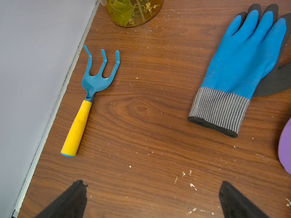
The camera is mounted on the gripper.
In the wrist cam, what up/down offset separates the end effector's pointing axis from the blue fabric glove @ 241,62?
A: down 0.04 m B: up 0.04 m
B
Operator check: the blue fabric glove @ 241,62 left or right of TCP?
A: right B: left
A
Tool tip moves 0.07 m along its heading. Still short of the blue fabric glove @ 241,62 afterwards?
A: Yes B: No
A
